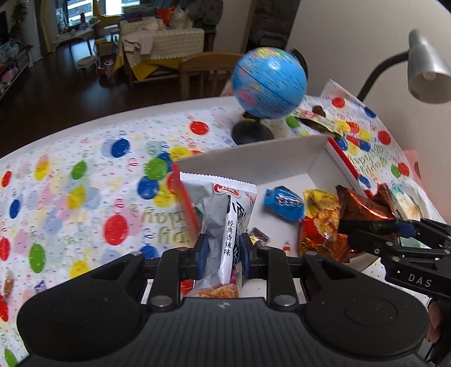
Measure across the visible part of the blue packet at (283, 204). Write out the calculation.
Physical span ~ 4.8 cm
Opposite edges: (277, 216), (292, 191)
Span in the image = sqrt((292 - 277)**2 + (216 - 191)**2) = 29 px
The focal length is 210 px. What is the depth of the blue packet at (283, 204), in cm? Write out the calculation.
Distance = focal length * physical span / span in the image = 210 * 4.8 / 29 = 34.8 cm
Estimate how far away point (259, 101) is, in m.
0.325
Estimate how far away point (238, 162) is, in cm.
30.7
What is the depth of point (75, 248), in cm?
26.8
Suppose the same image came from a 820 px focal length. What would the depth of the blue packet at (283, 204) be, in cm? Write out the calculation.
Distance = focal length * physical span / span in the image = 820 * 4.8 / 29 = 135.7 cm
